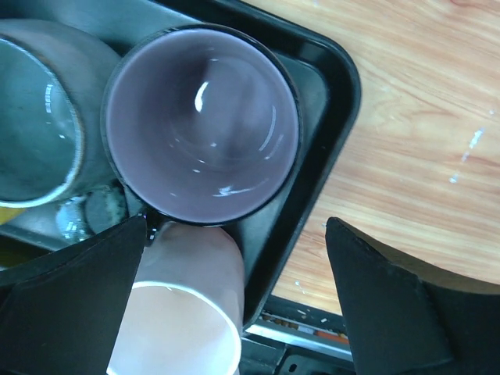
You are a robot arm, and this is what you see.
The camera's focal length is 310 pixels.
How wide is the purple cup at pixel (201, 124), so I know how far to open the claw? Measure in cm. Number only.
8.5
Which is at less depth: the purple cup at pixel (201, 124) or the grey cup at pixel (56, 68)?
grey cup
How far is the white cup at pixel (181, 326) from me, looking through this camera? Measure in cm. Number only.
21.7
